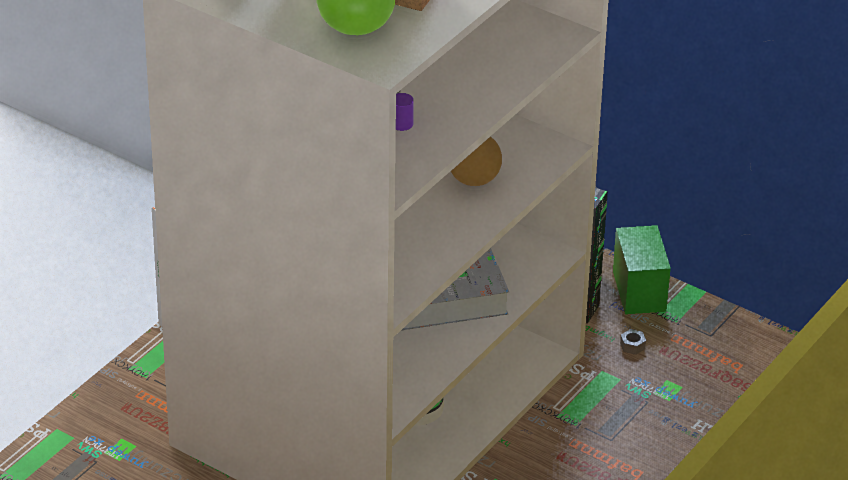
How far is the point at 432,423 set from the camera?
2.931 m

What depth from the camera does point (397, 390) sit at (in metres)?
2.754

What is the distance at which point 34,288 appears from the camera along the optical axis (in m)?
4.292

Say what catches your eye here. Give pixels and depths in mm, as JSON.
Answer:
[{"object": "ball", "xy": [480, 164], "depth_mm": 2748}, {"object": "cylinder", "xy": [404, 111], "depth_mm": 2599}]

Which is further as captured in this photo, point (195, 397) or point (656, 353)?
point (656, 353)

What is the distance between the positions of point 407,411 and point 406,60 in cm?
43.8

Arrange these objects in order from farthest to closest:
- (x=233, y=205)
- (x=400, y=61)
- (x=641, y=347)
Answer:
(x=641, y=347) > (x=233, y=205) > (x=400, y=61)

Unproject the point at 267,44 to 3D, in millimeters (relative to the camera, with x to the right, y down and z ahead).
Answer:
(-145, -181, 2479)

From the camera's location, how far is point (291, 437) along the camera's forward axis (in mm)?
2775

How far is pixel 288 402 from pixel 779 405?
510mm

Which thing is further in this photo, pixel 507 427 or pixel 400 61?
pixel 507 427

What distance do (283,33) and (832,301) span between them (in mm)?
612

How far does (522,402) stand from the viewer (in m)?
2.960

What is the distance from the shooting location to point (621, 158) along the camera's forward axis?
360.9 cm

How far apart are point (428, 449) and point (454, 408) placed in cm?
7.2

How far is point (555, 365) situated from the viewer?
3.009m

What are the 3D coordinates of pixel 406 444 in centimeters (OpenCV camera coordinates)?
(-1.9, 22.2, 290.4)

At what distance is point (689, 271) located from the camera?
3.644 metres
